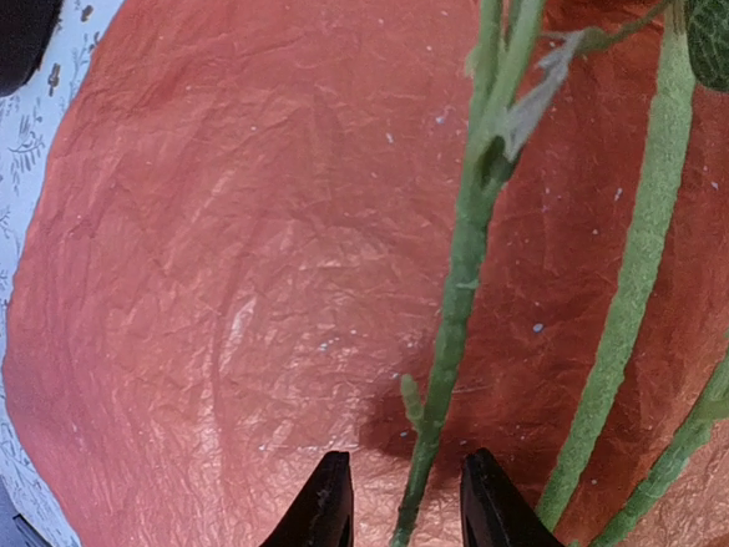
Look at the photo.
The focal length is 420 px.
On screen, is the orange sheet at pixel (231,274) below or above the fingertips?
Above.
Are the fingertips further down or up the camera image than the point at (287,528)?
Up.
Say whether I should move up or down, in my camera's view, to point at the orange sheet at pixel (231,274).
Up.
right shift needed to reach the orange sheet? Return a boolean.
False
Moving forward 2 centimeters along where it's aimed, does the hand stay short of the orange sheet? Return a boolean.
True
